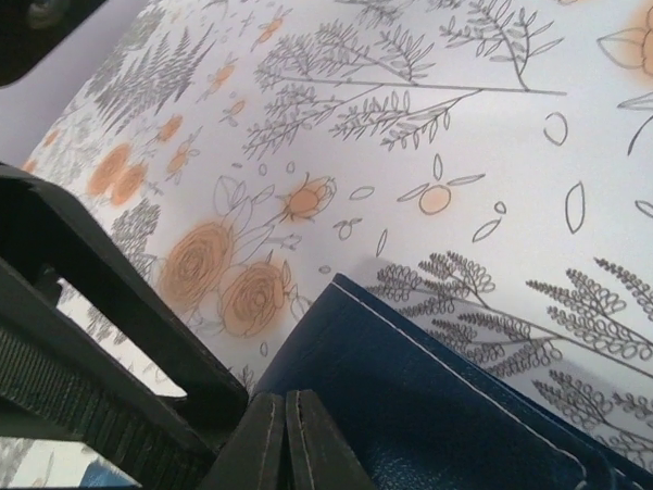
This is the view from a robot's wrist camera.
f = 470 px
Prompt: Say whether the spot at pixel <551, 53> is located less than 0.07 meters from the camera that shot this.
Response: no

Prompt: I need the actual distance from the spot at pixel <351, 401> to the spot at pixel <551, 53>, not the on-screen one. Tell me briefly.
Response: Around 0.106 meters.

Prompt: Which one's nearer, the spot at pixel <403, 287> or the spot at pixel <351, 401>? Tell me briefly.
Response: The spot at pixel <351, 401>.

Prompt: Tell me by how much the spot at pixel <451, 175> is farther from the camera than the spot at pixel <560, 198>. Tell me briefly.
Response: By about 0.020 meters.

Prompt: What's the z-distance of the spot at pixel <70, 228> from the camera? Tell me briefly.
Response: Looks like 0.109 meters.

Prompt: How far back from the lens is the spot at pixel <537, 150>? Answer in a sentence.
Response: I'd say 0.119 meters.

